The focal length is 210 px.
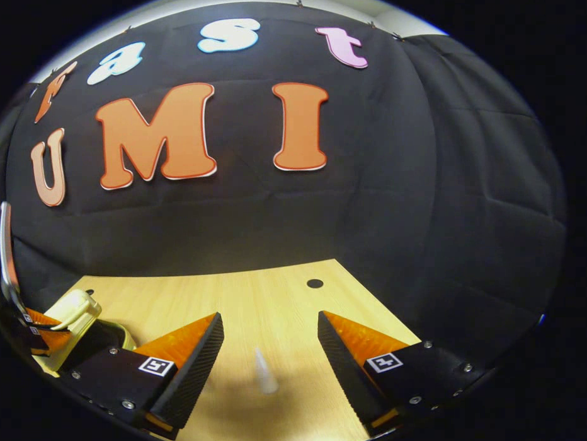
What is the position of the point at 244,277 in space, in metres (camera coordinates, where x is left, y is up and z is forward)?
(0.158, -0.216, 0.632)

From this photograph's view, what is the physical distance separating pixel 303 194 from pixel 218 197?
24.8 cm

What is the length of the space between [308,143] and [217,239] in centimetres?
42.0

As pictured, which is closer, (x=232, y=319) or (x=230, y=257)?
(x=232, y=319)

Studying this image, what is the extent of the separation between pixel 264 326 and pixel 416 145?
77.6cm

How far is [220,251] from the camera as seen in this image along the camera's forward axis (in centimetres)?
60.0

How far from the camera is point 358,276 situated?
825mm

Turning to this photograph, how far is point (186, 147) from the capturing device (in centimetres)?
42.8

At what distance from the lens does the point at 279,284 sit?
60.1 cm

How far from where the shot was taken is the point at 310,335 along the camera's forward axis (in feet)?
1.277

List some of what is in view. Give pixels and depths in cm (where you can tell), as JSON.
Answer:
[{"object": "tube", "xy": [264, 373], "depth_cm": 28.1}, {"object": "suitcase", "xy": [70, 313]}, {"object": "counter", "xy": [239, 303], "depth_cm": 50.2}]

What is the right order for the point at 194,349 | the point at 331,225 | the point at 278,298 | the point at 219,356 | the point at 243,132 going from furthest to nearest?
the point at 331,225
the point at 278,298
the point at 243,132
the point at 219,356
the point at 194,349

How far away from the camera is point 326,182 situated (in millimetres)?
613

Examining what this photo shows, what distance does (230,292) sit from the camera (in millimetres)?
549

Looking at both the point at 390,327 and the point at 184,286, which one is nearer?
the point at 390,327

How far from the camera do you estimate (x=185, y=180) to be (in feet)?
1.536

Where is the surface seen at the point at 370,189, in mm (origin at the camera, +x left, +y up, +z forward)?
(-280, 125, 684)

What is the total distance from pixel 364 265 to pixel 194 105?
863mm
